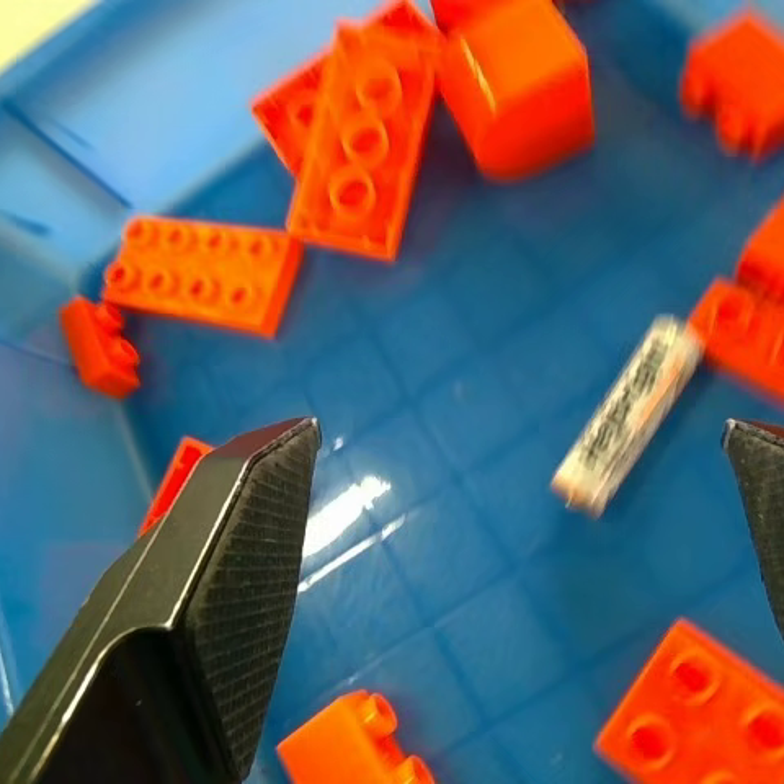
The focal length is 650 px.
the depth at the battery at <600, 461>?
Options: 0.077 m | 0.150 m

0.150 m

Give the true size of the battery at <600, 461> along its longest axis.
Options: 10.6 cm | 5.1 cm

5.1 cm

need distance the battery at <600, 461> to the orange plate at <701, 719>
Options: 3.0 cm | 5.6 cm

5.6 cm

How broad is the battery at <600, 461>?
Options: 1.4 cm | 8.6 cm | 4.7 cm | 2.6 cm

1.4 cm

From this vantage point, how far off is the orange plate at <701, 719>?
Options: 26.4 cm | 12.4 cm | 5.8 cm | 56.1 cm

12.4 cm

